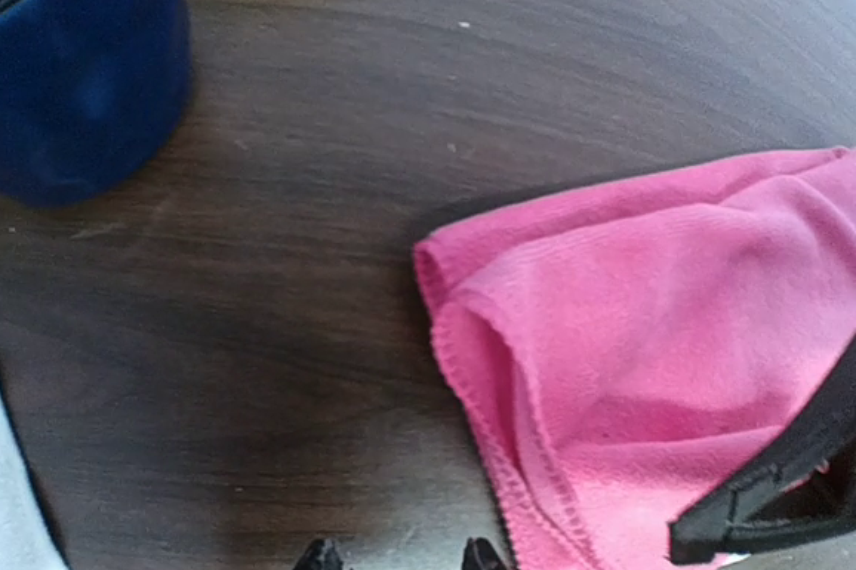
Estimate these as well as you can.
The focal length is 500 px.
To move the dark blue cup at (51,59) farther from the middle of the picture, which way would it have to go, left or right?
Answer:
Left.
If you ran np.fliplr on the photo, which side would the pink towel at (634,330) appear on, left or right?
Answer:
Left.
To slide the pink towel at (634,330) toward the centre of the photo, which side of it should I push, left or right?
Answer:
Right.
